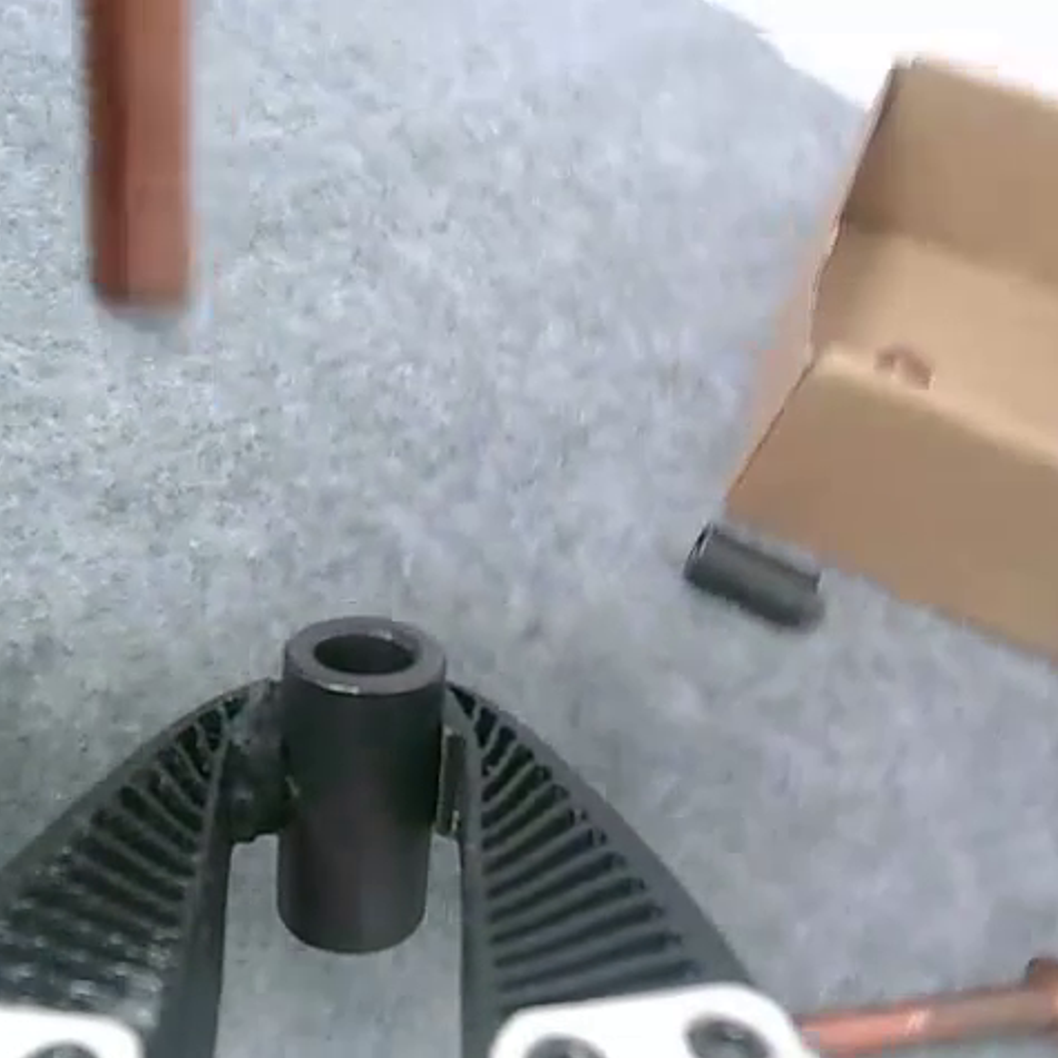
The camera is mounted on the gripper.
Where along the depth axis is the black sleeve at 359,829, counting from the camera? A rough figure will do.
0.12 m
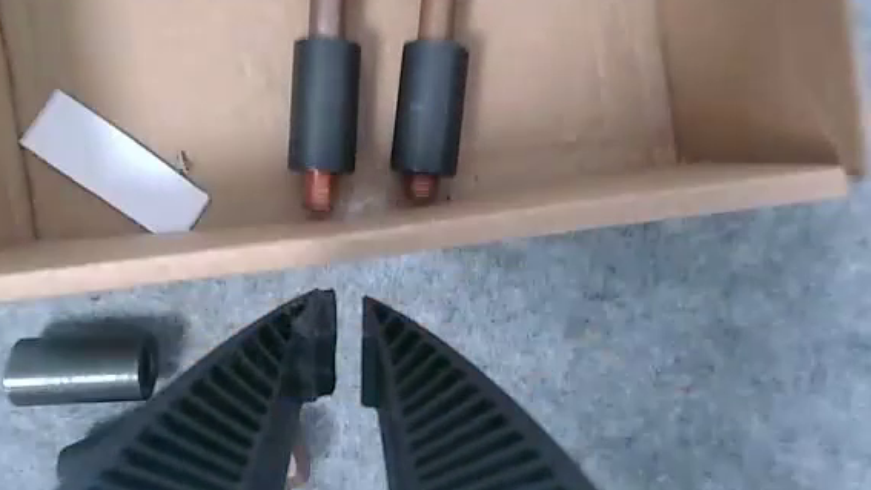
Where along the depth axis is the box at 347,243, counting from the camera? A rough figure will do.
0.13 m
